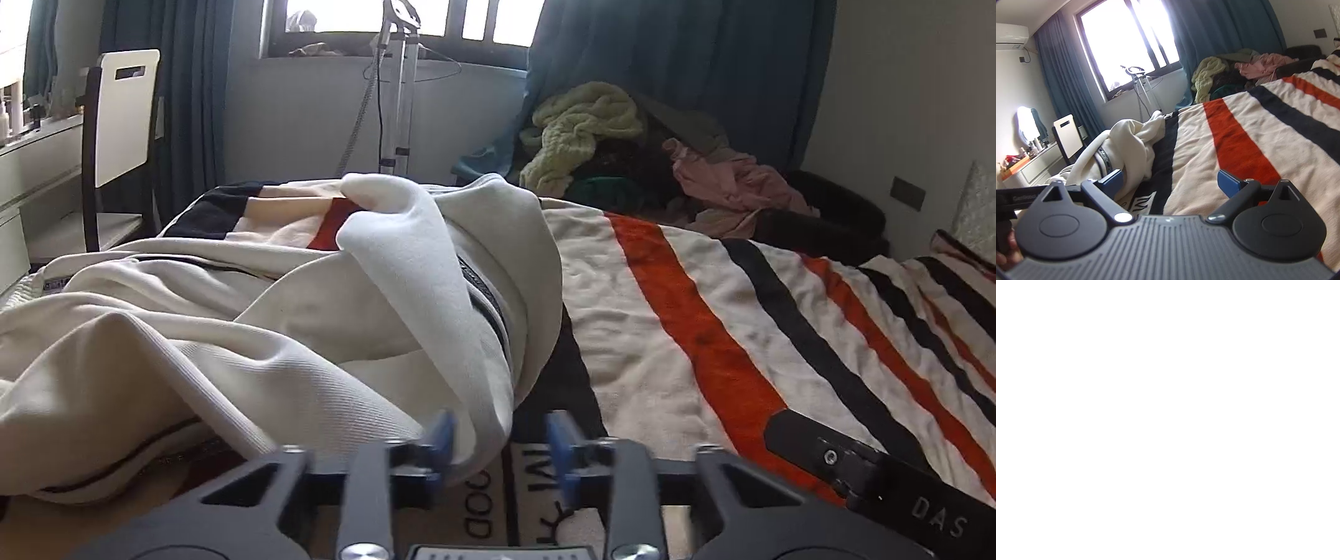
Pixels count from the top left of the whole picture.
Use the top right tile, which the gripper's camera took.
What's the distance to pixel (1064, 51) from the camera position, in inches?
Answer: approximately 62 inches
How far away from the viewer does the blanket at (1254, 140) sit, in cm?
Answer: approximately 33 centimetres
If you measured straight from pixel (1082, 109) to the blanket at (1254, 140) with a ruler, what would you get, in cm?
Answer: approximately 202 centimetres
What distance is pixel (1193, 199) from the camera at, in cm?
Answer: approximately 26 centimetres
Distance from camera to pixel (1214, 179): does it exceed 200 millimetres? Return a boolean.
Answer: true
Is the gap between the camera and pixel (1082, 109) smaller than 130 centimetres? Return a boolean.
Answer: false
